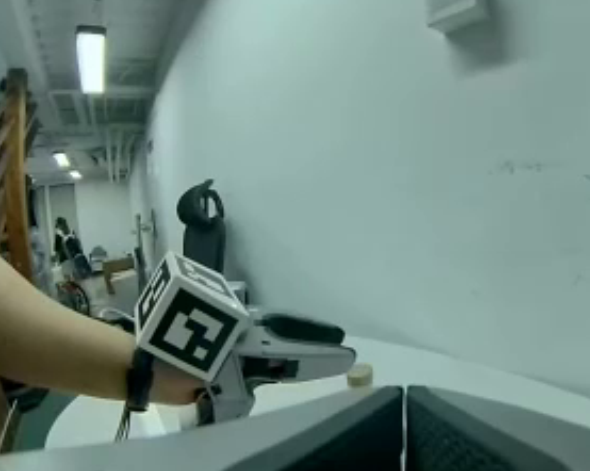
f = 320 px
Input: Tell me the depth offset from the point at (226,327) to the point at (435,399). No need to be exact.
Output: about -170 mm
